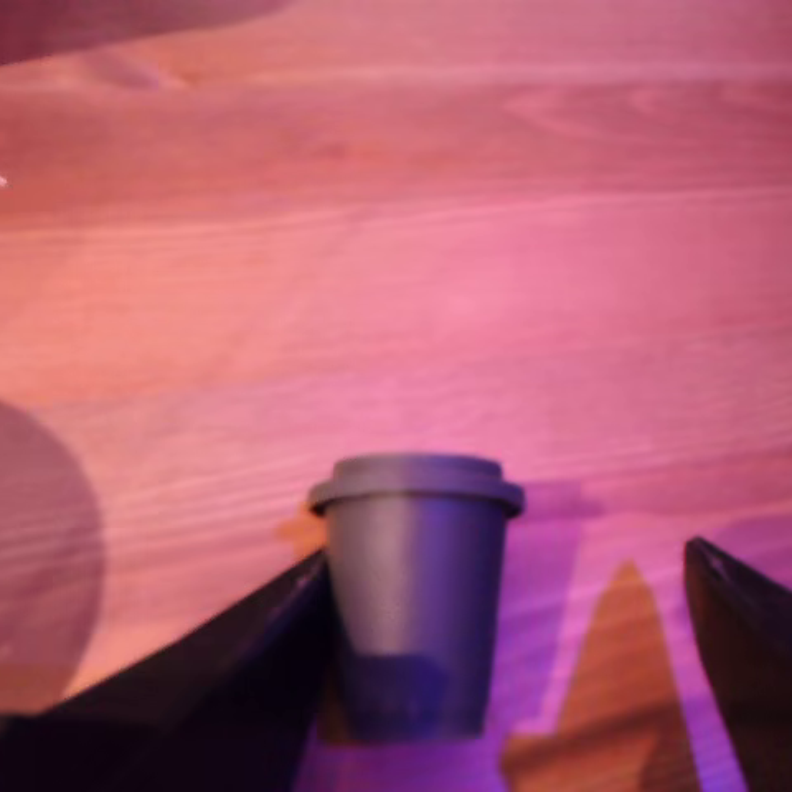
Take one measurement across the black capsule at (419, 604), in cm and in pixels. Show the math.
Physical span ~ 4.2 cm
Edges: (413, 453), (426, 740)
Span in pixels = sqrt((426 - 413)**2 + (740 - 453)**2) = 287 px
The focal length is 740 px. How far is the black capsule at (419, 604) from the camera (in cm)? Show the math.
Distance from the camera = focal length * physical span / span in pixels = 740 * 4.2 / 287 = 10.8 cm
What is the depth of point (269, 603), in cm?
10.5
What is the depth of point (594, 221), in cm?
19.7
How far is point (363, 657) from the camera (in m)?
0.111
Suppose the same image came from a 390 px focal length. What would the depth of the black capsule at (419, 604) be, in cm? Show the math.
Distance from the camera = focal length * physical span / span in pixels = 390 * 4.2 / 287 = 5.7 cm
